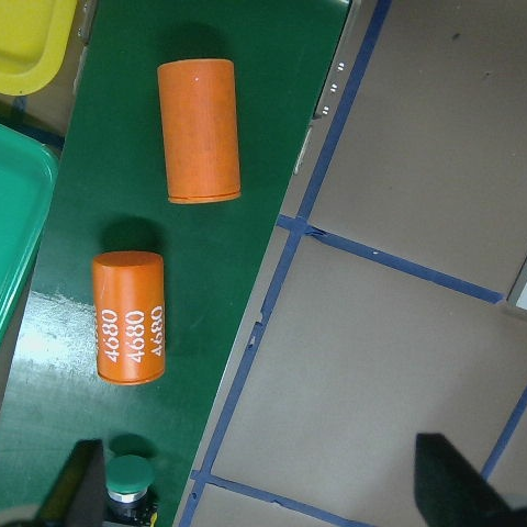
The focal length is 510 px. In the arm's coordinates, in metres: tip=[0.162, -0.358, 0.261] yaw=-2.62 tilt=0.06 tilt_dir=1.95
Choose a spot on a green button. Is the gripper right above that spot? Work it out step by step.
Green button: pixel (130, 472)
Spot straight below the gripper: (238, 297)
Offset right in the image ≈ -0.079 m
Offset up in the image ≈ -0.126 m
Image right, in the arm's axes = (cos(yaw), sin(yaw)) = (cos(-2.62), sin(-2.62)) = (-0.867, -0.498)
Image up, in the arm's axes = (-sin(yaw), cos(yaw)) = (0.498, -0.867)
Move = offset right × image right + offset up × image up = -0.079 × (-0.867, -0.498) + (-0.126) × (0.498, -0.867) = (0.006, 0.149) m
Target = tip + move = (0.162, -0.358) + (0.006, 0.149) = (0.168, -0.209) m
Distance to move = √(0.006² + 0.149²) = 0.149 m
Lined up (within 0.02 m)? 0.149 ≥ 0.02, so no
